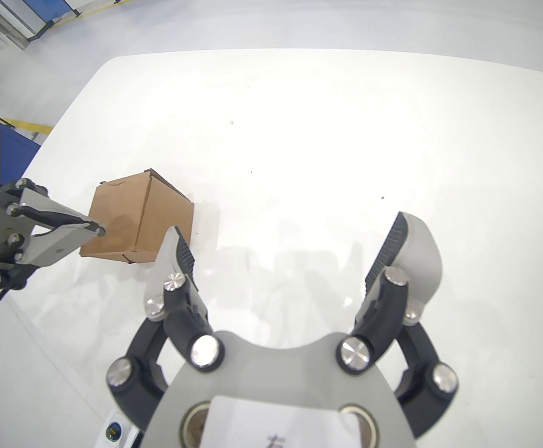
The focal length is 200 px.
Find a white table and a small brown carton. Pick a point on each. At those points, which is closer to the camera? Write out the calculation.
White table: pixel (339, 127), depth ~ 28.6 cm
Small brown carton: pixel (135, 221), depth ~ 19.6 cm
Depths: 19.6 < 28.6
Answer: small brown carton
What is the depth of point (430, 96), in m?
0.272
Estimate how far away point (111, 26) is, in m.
2.473
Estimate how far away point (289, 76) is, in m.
0.342
